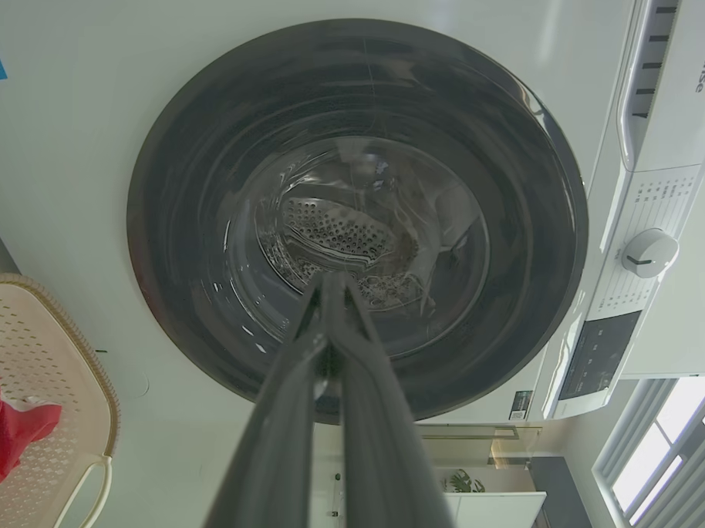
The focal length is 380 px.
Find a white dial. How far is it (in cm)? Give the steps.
Pixel: (649, 253)
Opposite edges: (635, 274), (664, 230)
Span in the image = √((664 − 635)² + (274 − 230)²) = 53 px
Real span ≈ 5.8 cm
Depth = focal length × real span ÷ span in the image = 380 × 5.8 ÷ 53 = 41.6 cm
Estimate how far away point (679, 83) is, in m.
0.324
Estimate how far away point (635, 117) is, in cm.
33.6
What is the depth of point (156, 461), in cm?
88.3
